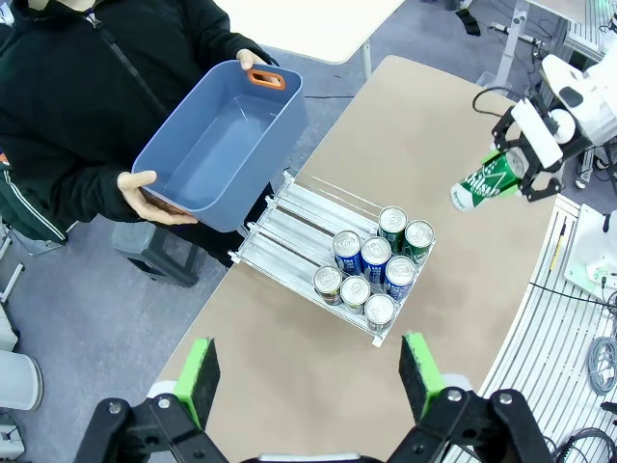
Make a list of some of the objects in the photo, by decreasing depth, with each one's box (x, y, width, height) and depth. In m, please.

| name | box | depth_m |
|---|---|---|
| gray plastic stool | [112, 222, 87, 65] | 1.421 |
| white metal rack | [231, 172, 158, 174] | 0.772 |
| white metal rack | [479, 195, 138, 267] | 0.685 |
| blue soda can | [333, 231, 29, 44] | 0.600 |
| silver soda can | [313, 266, 29, 40] | 0.600 |
| blue soda can | [362, 236, 29, 52] | 0.584 |
| silver soda can | [341, 276, 30, 38] | 0.582 |
| silver soda can | [364, 294, 31, 39] | 0.563 |
| blue soda can | [385, 256, 31, 45] | 0.562 |

